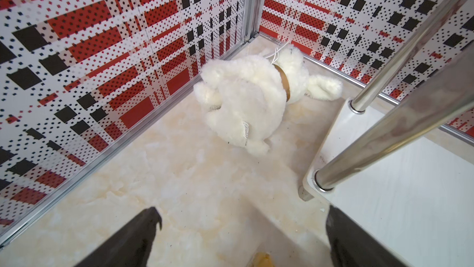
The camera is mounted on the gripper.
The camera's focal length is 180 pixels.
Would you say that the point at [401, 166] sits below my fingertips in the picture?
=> no
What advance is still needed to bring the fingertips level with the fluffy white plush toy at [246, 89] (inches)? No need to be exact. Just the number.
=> 7
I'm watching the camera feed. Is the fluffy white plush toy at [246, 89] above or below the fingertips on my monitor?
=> above
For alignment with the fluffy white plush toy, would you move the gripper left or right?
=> right
